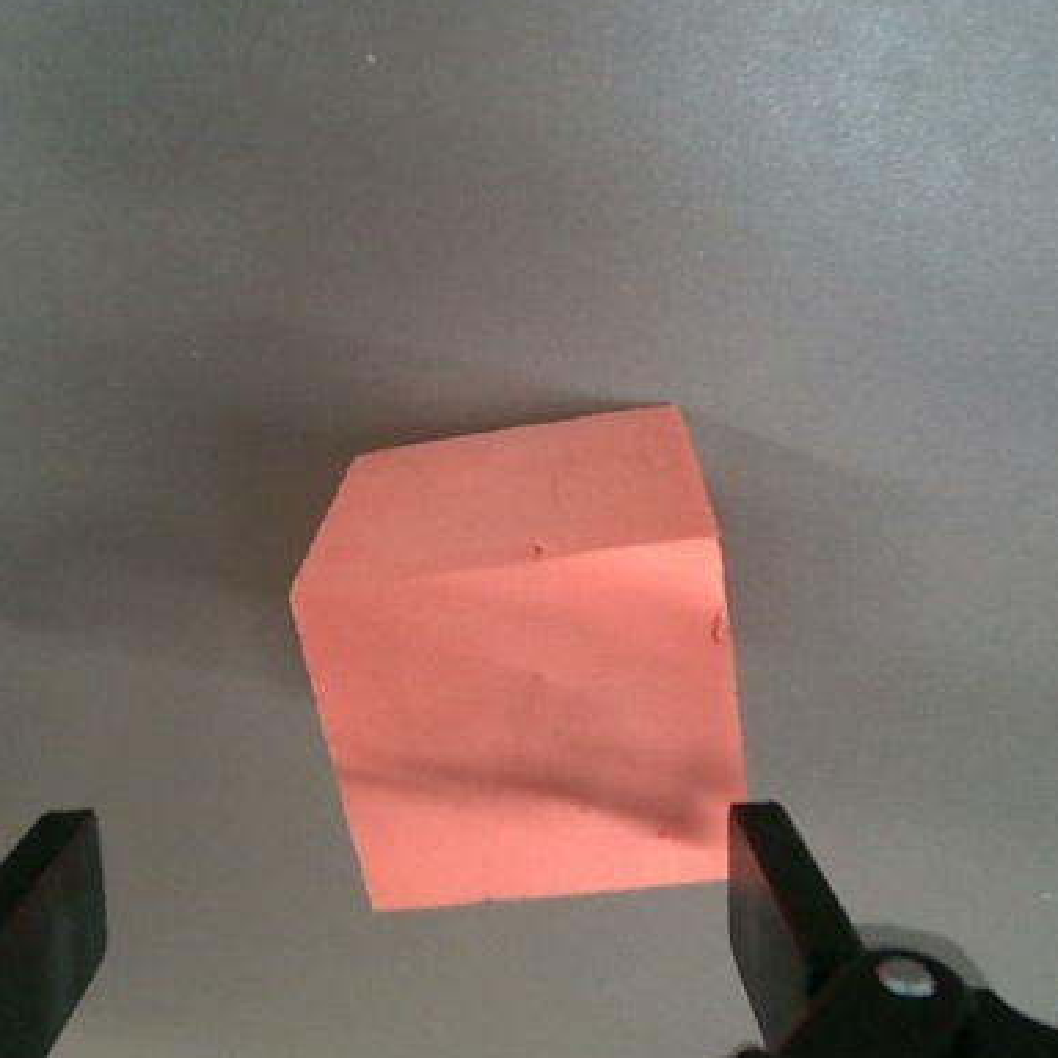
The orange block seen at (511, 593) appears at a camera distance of 15.1 cm.
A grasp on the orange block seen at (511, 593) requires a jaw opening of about 6.1 cm.
